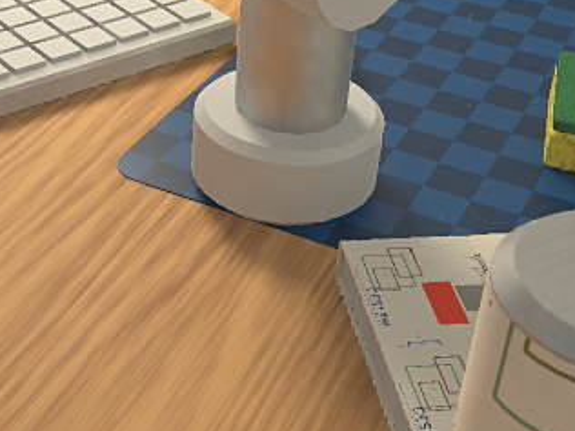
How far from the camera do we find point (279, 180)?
1.498ft

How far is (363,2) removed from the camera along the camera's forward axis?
0.430 meters

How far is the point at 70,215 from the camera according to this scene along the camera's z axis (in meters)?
0.468

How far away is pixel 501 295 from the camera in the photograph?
0.237m

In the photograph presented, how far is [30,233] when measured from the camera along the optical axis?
0.456m

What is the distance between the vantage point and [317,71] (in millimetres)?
450

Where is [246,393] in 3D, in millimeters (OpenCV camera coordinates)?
(-14, 59, 395)

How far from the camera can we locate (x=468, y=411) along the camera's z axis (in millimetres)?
257

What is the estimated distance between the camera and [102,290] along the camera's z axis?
0.432 metres

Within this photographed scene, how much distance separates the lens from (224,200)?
1.548 ft
